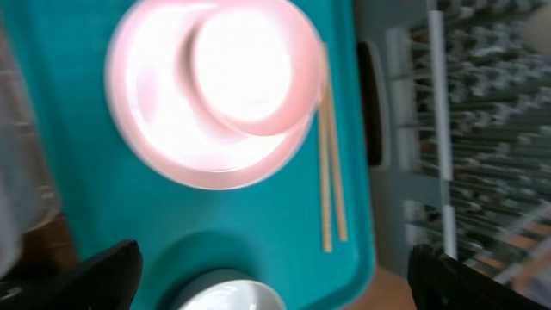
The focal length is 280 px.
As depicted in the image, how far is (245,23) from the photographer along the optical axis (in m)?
0.260

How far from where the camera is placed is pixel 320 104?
317 mm

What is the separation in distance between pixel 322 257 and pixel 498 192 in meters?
0.315

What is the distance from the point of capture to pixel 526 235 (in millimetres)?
390

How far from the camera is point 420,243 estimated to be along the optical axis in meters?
0.324

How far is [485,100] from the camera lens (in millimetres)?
417

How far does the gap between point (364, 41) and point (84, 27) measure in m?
0.271

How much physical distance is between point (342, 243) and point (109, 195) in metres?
0.267

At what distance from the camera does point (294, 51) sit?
274 mm

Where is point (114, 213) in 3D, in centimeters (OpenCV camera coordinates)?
(-14.2, 5.1, 24.5)

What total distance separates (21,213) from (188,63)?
18.0 cm

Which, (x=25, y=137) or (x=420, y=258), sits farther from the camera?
(x=25, y=137)

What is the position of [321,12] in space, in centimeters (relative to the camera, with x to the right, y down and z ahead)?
(5.0, -15.9, 30.8)

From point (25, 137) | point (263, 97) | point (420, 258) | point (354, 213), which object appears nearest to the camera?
point (420, 258)

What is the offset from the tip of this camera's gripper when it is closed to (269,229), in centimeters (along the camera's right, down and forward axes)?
(-0.6, 4.8, 21.5)

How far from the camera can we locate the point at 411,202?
0.318 m

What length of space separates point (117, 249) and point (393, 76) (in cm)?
29.5

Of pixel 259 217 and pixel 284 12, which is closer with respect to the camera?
pixel 284 12

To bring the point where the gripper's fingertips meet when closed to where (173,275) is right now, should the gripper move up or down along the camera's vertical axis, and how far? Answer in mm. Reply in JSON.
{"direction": "down", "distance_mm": 83}

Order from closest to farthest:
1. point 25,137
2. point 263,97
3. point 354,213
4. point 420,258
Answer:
point 420,258 → point 25,137 → point 263,97 → point 354,213

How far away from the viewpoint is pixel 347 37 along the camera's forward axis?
31.0 cm

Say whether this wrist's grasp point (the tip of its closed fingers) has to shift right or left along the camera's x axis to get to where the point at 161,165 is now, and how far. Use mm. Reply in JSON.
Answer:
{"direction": "left", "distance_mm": 98}

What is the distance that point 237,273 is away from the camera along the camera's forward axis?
11.37 inches

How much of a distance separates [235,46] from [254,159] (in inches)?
4.41

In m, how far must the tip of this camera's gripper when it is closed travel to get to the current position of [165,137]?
0.191

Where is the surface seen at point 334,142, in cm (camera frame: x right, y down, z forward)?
(6.9, -1.6, 33.1)

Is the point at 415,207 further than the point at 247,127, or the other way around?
the point at 415,207
